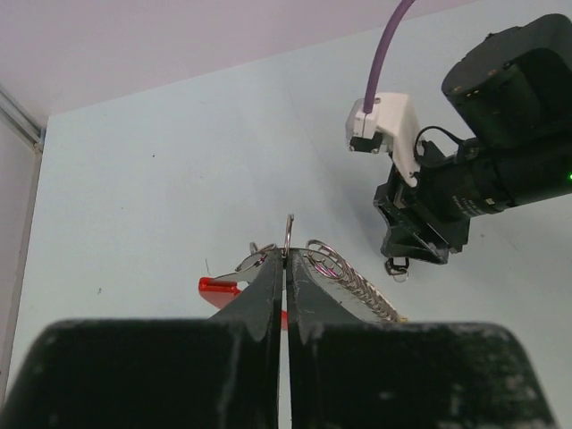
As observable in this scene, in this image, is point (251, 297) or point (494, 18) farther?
point (494, 18)

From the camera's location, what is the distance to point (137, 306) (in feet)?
1.384

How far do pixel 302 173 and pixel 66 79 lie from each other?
1.445ft

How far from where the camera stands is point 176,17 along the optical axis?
1.813ft

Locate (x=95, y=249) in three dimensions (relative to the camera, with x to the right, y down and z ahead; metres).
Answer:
(-0.264, 0.044, 0.471)

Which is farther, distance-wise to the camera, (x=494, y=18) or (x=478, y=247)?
(x=494, y=18)

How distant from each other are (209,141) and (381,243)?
31.0 cm

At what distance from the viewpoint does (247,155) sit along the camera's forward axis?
53.0 cm

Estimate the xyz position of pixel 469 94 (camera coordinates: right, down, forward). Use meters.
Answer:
(0.112, -0.076, 0.214)

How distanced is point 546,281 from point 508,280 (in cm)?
3.9

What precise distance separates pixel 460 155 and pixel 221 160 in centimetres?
35.0

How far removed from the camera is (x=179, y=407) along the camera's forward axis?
3.0 centimetres

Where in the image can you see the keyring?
(288,234)

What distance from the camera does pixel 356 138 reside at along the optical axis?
0.277m

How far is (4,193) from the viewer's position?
1.784ft

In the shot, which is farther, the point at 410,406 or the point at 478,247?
the point at 478,247

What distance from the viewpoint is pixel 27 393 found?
0.100ft

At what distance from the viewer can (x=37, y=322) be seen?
0.425 m
